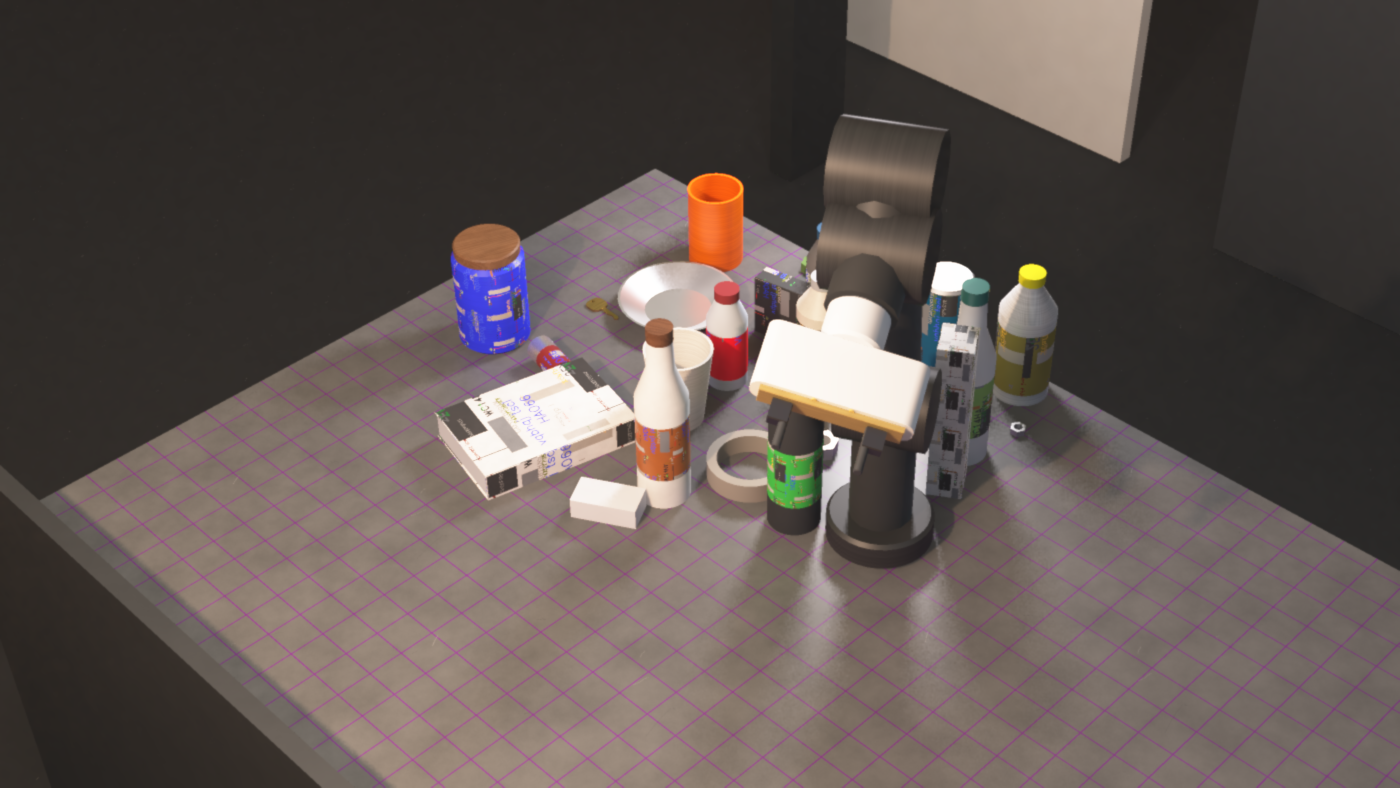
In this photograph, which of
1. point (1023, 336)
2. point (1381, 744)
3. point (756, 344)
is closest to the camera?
point (1381, 744)

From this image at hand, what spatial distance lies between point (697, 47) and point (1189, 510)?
2.41m

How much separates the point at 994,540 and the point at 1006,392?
24.0 cm

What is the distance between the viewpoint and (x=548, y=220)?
3.80 m

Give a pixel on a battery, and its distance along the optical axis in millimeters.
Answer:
(546,353), 2340 millimeters

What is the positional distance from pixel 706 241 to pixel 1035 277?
0.47 m

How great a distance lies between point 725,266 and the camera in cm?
251.5

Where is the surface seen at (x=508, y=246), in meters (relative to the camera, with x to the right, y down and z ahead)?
(-0.229, -0.176, 2.324)

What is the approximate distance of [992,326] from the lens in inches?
138.41

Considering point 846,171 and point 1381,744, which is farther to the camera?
point 1381,744

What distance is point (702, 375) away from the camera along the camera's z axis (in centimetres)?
222.0

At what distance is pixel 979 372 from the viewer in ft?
7.00

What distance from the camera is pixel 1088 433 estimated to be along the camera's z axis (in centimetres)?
226.0

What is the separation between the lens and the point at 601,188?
388.7 cm

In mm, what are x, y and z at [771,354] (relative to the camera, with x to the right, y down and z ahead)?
(62, -34, 1698)

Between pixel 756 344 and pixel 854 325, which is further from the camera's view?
pixel 756 344

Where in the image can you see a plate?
(671, 293)

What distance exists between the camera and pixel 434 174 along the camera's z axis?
154.92 inches

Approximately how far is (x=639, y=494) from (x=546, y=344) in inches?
11.38
